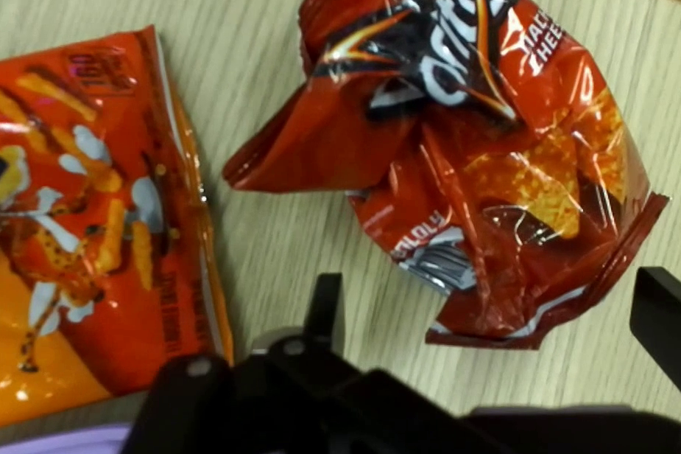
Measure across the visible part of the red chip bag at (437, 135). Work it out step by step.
True span ≈ 12.2 cm
Endpoints: (301, 28), (617, 278)
Apparent span = √((617 - 301)² + (278 - 28)²) = 403 px
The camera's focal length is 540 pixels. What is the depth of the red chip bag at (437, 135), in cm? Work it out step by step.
Depth = focal length × true span / apparent span = 540 × 12.2 / 403 = 16.3 cm
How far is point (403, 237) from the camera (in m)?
0.17
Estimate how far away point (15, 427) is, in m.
0.18
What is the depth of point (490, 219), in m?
0.16
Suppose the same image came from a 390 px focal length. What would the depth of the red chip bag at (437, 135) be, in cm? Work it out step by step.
Depth = focal length × true span / apparent span = 390 × 12.2 / 403 = 11.8 cm
